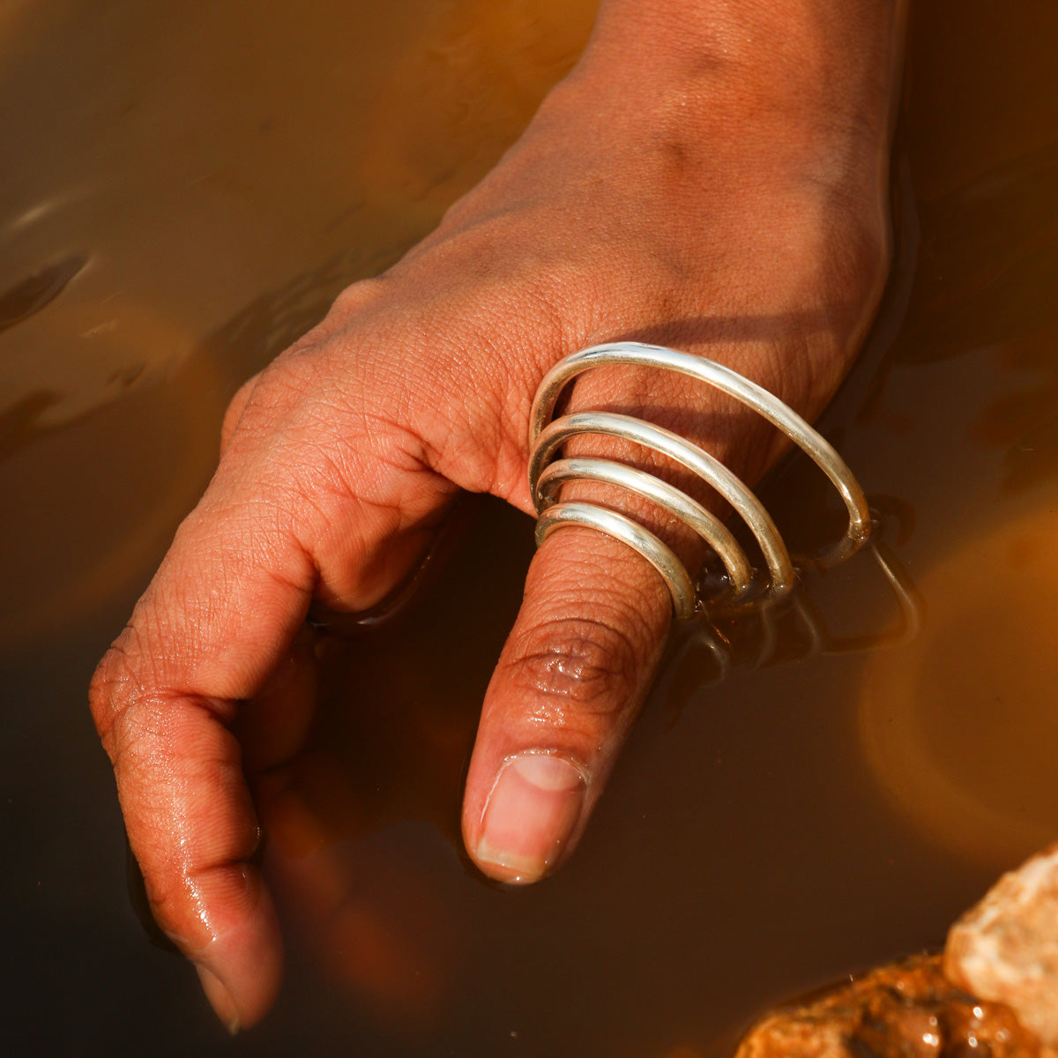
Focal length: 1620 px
What is the maximum extent of the ring coil at column 684, row 456 in meters? Digits only.
Answer: 0.050
